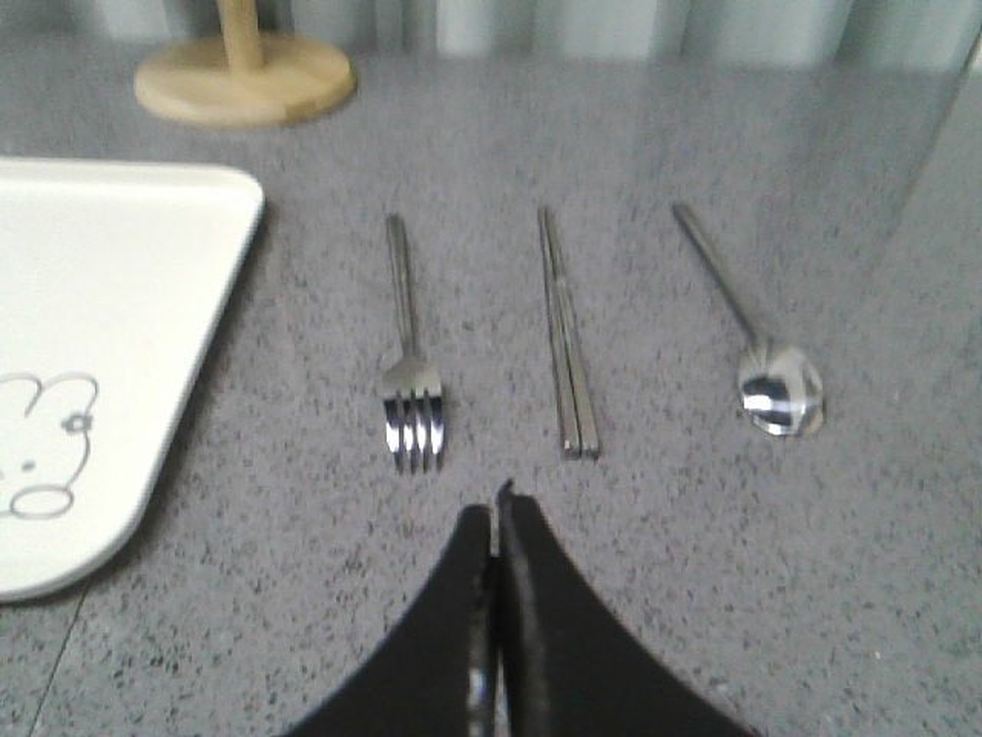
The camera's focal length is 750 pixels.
Prompt: Side offset from my fingertips to the silver fork at x=410, y=384? A rough figure will do.
Response: 4 centimetres to the left

Prompt: How far does the hand need to go straight ahead to be even with the tray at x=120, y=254? A rough figure will do.
Response: 27 centimetres

Prompt: By how much, and which way, is the fork handle at x=393, y=223 off to the side of the gripper? A rough figure will do.
Response: 6 centimetres to the left

Prompt: The tray sits on which side of the fingers, left or right?
Response: left

Prompt: Along the tool's pointing axis, how far past the tip is the silver fork at x=410, y=384? A rough figure will do.
Response: 19 centimetres

Prompt: How far does the TCP still need to travel forward to reach the level of the fork handle at x=393, y=223? A rough figure will do.
Response: 31 centimetres

